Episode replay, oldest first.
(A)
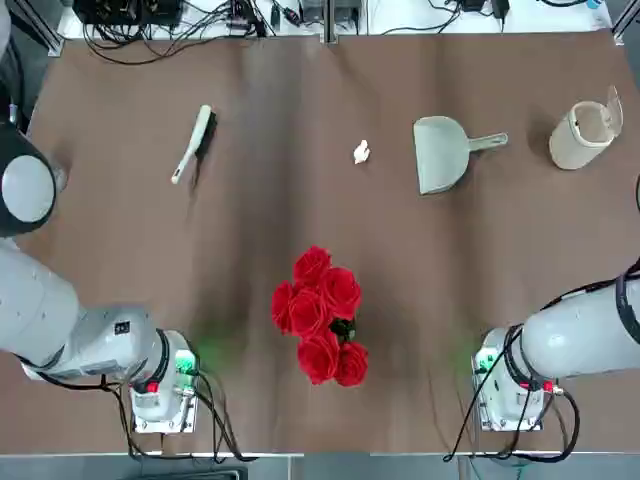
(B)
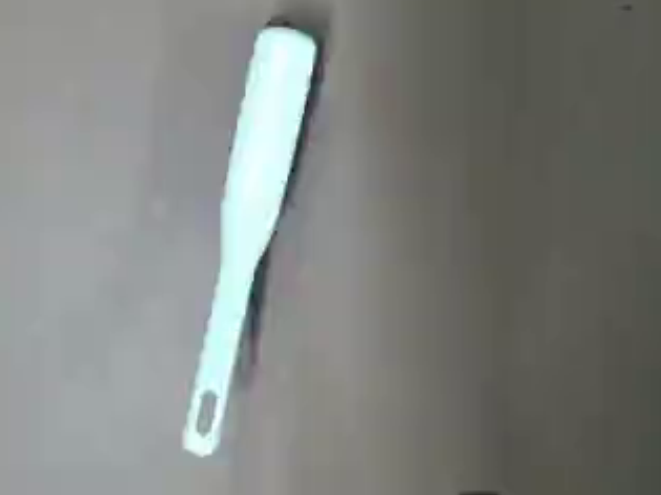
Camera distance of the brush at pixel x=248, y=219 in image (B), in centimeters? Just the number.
53.1
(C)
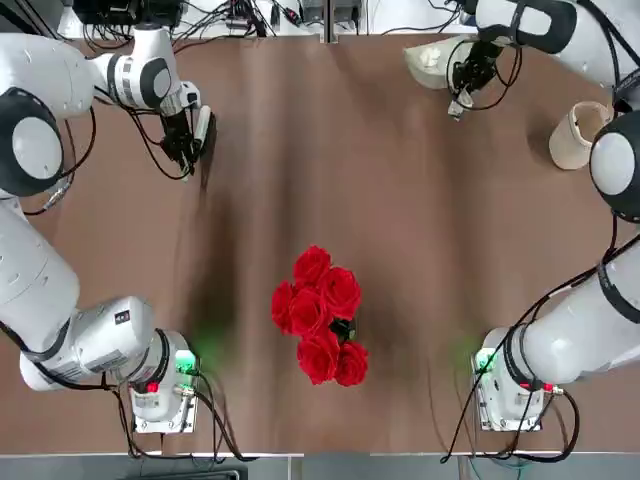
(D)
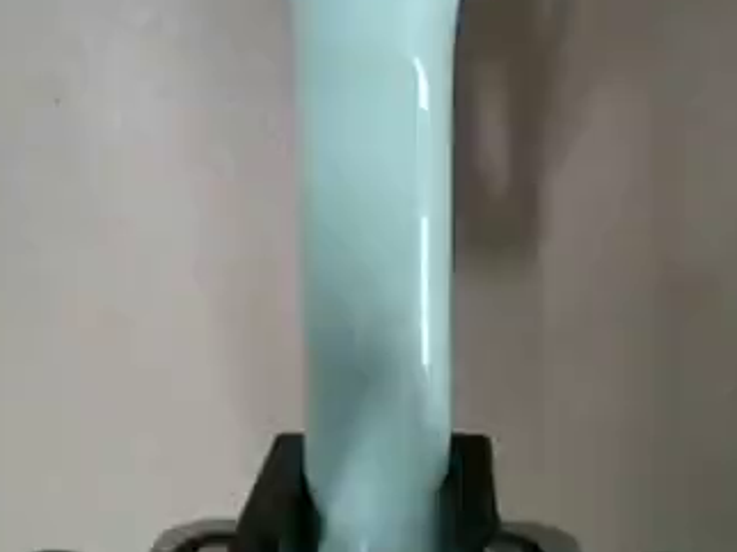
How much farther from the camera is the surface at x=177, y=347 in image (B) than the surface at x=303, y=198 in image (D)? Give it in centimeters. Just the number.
45.0
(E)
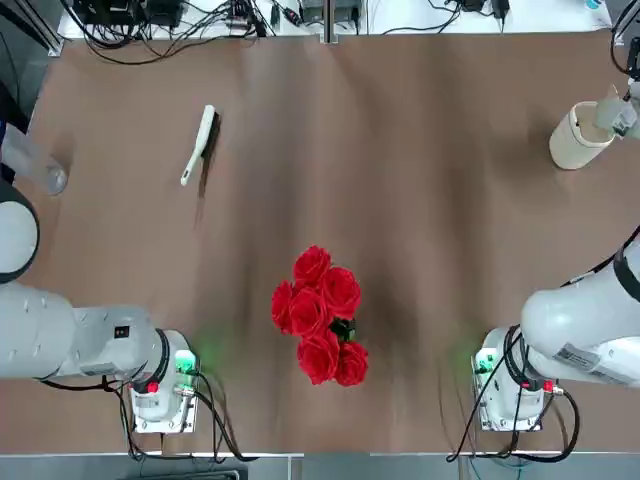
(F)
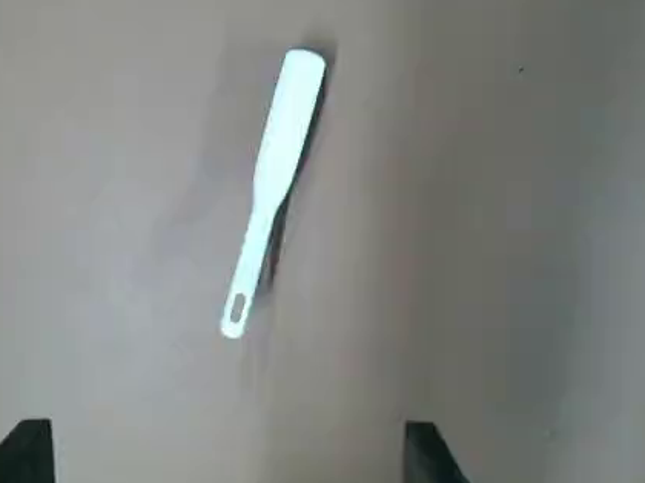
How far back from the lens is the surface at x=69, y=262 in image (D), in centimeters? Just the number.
22.4
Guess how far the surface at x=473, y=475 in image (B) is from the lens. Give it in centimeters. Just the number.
61.9
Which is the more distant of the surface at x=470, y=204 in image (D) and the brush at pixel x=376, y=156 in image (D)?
surface at x=470, y=204 in image (D)
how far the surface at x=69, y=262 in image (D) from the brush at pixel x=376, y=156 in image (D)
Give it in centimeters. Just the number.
12.1
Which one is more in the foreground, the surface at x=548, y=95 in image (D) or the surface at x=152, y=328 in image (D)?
surface at x=548, y=95 in image (D)
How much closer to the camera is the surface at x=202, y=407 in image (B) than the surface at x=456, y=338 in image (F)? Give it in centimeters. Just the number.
9.7
